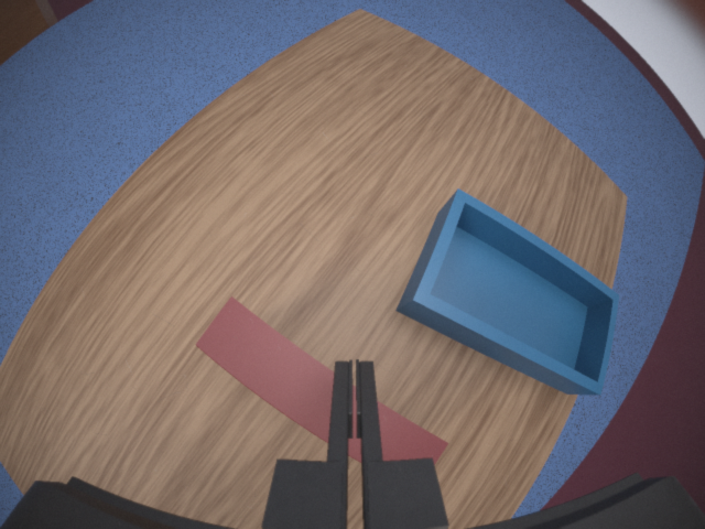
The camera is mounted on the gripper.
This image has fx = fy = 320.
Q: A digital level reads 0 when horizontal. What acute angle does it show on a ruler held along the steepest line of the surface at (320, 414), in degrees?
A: 0°
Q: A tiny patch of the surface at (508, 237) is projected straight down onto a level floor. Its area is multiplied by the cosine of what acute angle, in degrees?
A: 90°
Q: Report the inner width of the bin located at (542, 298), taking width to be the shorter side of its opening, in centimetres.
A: 7 cm
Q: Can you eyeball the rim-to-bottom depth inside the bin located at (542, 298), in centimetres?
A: 3 cm
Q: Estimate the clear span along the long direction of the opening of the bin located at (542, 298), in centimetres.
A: 16 cm
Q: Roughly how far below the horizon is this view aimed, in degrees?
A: 71°
